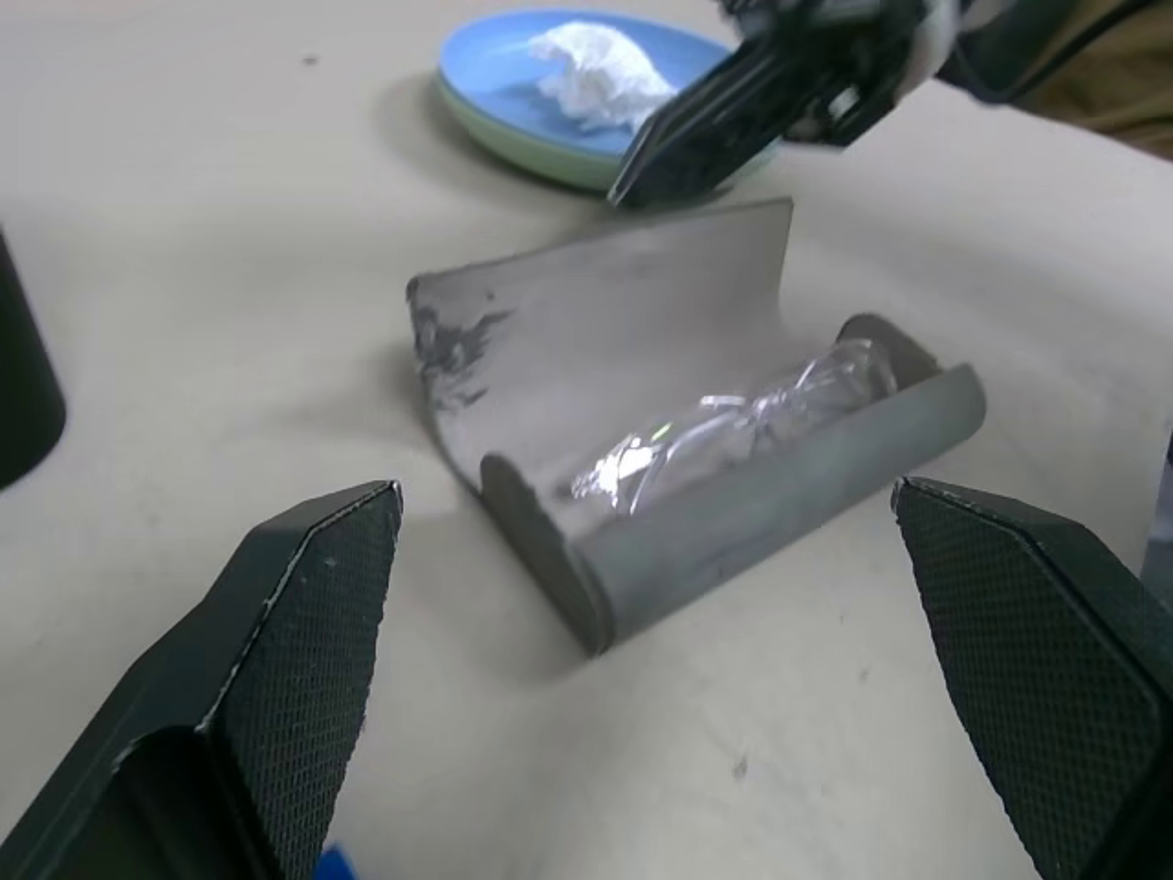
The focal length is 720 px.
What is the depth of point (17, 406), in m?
0.168
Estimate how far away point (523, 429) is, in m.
0.210
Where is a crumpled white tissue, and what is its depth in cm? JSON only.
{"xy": [596, 63], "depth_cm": 34.9}
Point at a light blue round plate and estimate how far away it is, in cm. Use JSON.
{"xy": [497, 77], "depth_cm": 39.6}
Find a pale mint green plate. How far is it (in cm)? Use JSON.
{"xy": [552, 164], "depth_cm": 31.7}
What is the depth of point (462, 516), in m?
0.188
